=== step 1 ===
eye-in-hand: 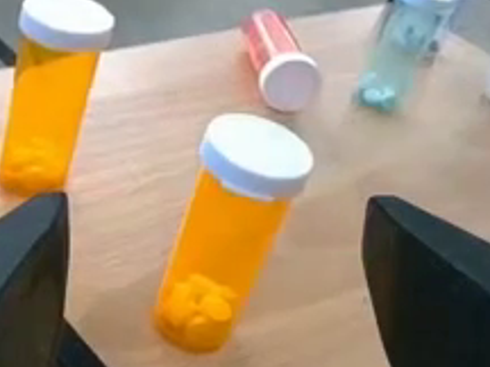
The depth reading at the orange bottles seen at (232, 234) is 0.181 m.
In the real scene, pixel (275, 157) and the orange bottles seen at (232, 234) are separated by 0.022 m, point to point.
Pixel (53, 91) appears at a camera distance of 0.207 m.
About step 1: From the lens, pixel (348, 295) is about 0.245 m away.
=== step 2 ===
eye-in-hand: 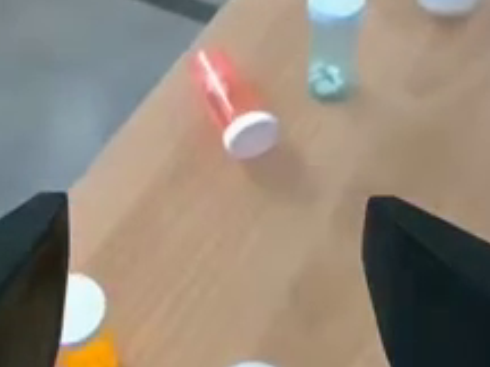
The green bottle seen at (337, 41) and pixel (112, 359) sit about 0.184 m from each other.
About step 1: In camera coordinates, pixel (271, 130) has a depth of 0.185 m.
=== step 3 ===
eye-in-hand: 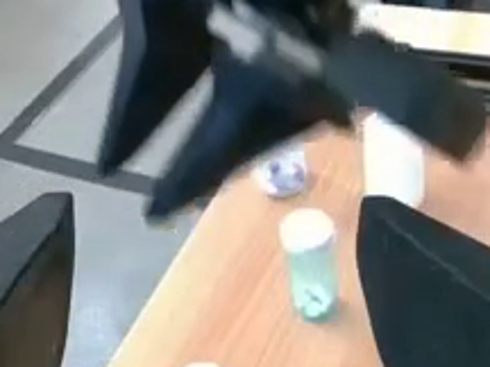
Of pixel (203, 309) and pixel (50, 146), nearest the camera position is pixel (203, 309).
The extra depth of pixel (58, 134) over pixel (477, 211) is 1.746 m.
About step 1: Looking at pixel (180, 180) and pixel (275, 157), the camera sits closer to pixel (275, 157).
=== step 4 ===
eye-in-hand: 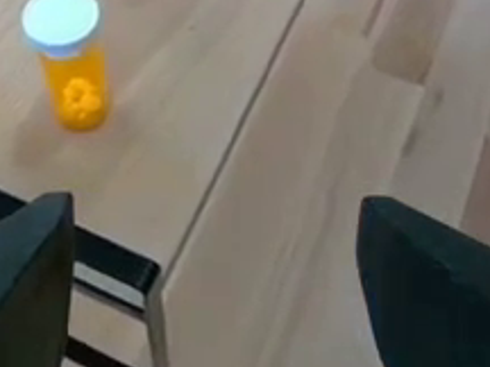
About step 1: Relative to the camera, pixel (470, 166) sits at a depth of 0.344 m.
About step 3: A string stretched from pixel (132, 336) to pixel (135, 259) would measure 1.407 m.
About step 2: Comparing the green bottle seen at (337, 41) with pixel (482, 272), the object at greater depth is the green bottle seen at (337, 41).
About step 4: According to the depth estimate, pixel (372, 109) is 0.479 m from the camera.
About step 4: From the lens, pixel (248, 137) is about 0.466 m away.
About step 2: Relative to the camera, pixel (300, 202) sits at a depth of 0.358 m.
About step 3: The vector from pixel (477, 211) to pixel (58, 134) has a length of 1.893 m.
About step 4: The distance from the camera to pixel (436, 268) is 0.087 m.
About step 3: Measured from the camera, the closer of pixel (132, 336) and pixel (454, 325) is pixel (454, 325).
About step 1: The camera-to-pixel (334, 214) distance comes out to 0.280 m.
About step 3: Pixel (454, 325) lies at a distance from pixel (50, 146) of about 2.165 m.
